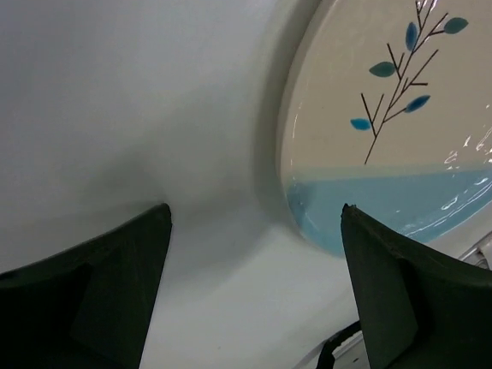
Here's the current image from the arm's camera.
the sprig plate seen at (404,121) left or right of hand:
Right
